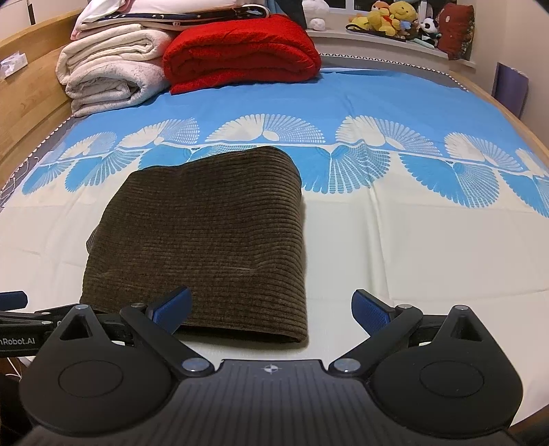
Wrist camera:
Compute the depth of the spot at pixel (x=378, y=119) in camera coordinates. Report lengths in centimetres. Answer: Close to 58.8cm.
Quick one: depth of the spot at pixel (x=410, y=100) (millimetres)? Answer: Close to 688mm.
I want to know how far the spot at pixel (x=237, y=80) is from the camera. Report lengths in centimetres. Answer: The depth is 80.2cm.
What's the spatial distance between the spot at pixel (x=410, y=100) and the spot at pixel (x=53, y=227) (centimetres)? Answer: 107.1cm
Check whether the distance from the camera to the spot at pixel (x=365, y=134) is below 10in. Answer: no
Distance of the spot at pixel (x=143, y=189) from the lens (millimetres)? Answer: Maybe 352mm.
